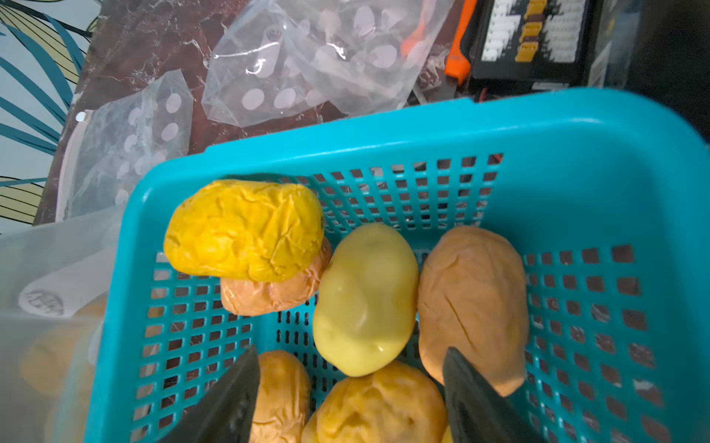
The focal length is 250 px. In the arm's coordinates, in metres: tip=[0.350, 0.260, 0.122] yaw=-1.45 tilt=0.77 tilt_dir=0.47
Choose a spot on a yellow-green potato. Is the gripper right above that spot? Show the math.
Yellow-green potato: at (366, 309)
Where the gripper would land: (378, 335)
Gap right in the image: about -0.006 m
Gap up in the image: about 0.014 m
Image right, in the arm's axes = (cos(yaw), sin(yaw)) = (cos(-1.45), sin(-1.45)) = (0.121, -0.993)
Image up, in the arm's axes = (-sin(yaw), cos(yaw)) = (0.993, 0.121)
Move = gap right * image right + gap up * image up = -0.006 * (0.121, -0.993) + 0.014 * (0.993, 0.121) = (0.013, 0.008) m
Target = tip + move = (0.350, 0.260) + (0.013, 0.008) = (0.363, 0.268) m
Distance to move = sqrt(0.013^2 + 0.008^2) = 0.015 m
Lined up (within 0.02 m)? 0.015 < 0.02, so yes
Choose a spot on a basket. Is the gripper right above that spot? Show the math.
Basket: at (575, 171)
Where the gripper would land: (378, 335)
Gap right in the image: about 0.088 m
Gap up in the image: about 0.067 m
Image right, in the arm's axes = (cos(yaw), sin(yaw)) = (cos(-1.45), sin(-1.45)) = (0.121, -0.993)
Image up, in the arm's axes = (-sin(yaw), cos(yaw)) = (0.993, 0.121)
Move = gap right * image right + gap up * image up = 0.088 * (0.121, -0.993) + 0.067 * (0.993, 0.121) = (0.077, -0.079) m
Target = tip + move = (0.350, 0.260) + (0.077, -0.079) = (0.427, 0.181) m
Distance to move = sqrt(0.077^2 + (-0.079)^2) = 0.110 m
Lined up (within 0.02 m)? 0.110 >= 0.02, so no
